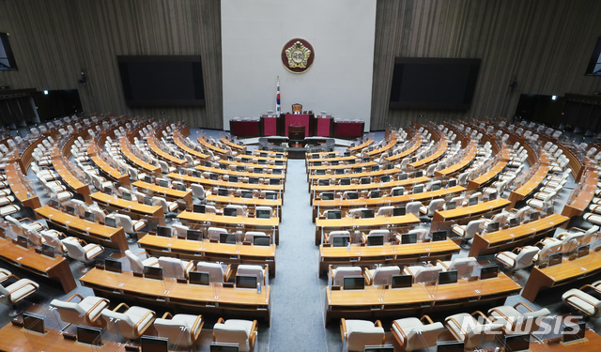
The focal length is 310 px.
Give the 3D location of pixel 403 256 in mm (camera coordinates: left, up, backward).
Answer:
(-2376, -1866, -7082)

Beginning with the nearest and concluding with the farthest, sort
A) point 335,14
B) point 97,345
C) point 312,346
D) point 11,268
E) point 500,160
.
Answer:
point 97,345, point 312,346, point 11,268, point 500,160, point 335,14

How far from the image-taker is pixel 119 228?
25.3 feet

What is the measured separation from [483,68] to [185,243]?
23.1m

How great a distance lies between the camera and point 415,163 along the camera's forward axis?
13469 mm

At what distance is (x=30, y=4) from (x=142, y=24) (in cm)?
630

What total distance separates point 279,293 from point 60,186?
9084 millimetres

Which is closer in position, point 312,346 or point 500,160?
point 312,346

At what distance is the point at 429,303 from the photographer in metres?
5.63

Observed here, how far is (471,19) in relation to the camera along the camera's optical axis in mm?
20656

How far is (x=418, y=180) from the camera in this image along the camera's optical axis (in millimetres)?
11320

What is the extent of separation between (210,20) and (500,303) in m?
22.4

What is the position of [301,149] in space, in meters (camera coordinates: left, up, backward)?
(-0.08, 1.55, -18.05)

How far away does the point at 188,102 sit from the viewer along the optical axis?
22.7 meters

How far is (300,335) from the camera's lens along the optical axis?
577 cm

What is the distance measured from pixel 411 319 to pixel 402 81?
19781mm

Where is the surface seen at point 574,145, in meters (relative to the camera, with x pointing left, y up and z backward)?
(-13.17, 1.45, -14.74)

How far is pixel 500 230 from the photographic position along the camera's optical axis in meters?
7.74

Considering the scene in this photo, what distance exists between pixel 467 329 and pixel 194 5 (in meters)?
23.4

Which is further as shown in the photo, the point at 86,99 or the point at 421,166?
the point at 86,99

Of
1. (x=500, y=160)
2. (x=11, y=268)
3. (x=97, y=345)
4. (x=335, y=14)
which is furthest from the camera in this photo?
(x=335, y=14)

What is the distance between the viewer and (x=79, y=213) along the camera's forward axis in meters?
8.22

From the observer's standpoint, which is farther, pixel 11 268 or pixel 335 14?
pixel 335 14
